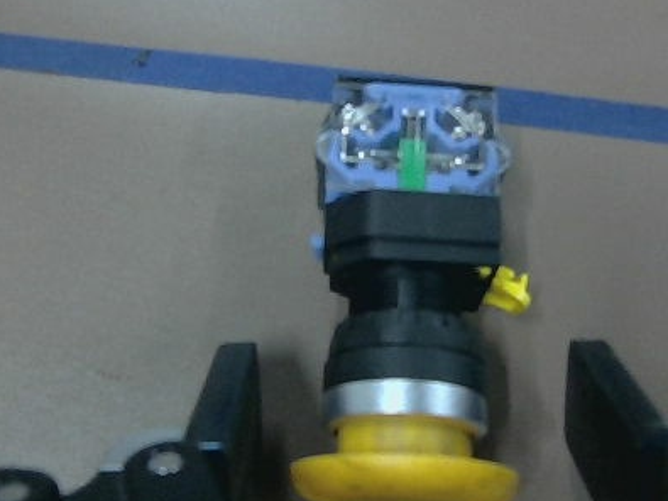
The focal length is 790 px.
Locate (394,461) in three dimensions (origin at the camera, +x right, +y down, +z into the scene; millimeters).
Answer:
(10, 33, 126)

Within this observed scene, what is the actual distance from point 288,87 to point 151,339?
0.216ft

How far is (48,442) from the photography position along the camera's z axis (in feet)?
0.522

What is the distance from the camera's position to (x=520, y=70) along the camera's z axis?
0.614 feet

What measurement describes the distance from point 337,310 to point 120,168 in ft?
0.192

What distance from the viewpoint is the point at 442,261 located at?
0.142m

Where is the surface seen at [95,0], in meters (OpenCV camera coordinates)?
(-0.059, -0.062, 0.194)

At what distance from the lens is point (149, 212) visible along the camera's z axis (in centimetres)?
17.5

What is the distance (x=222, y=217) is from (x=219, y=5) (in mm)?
56

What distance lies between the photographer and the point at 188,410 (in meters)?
0.161

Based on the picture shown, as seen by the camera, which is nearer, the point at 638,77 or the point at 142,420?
the point at 142,420

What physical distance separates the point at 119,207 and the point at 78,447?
5.1 centimetres

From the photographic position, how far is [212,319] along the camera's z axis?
0.167 m

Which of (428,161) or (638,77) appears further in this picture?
(638,77)

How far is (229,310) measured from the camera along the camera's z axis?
0.168m

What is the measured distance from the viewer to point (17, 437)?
0.523 ft

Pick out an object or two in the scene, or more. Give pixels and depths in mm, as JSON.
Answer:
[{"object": "button", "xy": [410, 281], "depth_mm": 143}]

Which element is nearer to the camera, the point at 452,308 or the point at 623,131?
the point at 452,308
